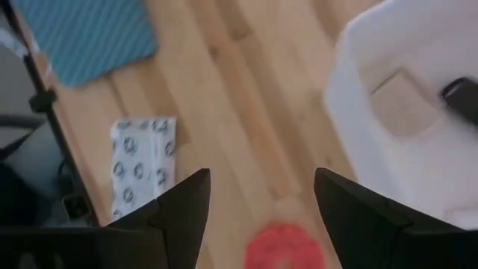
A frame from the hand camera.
Could the gripper sweep through the whole left half of the photo and hit the black cylinder @ x=462, y=96?
no
After a top-bottom mirror of this image, would the black cylinder @ x=462, y=96 sit in the right or left half?
right
From the wrist camera's view, if the gripper slides right, is it moving toward or away from the beige roll @ x=403, y=102?
toward
